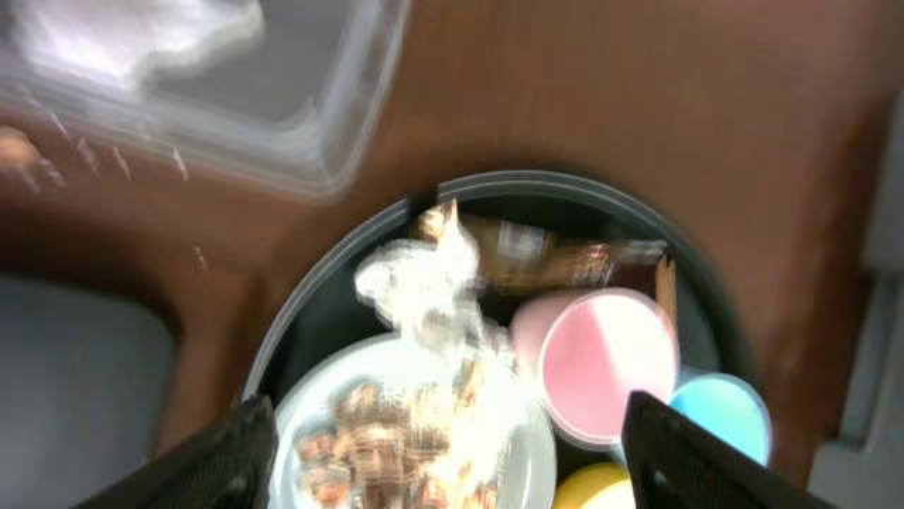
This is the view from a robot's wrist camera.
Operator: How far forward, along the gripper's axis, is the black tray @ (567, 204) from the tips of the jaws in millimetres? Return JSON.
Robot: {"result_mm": 223}
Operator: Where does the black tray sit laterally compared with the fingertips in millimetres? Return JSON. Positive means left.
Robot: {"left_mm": -77}
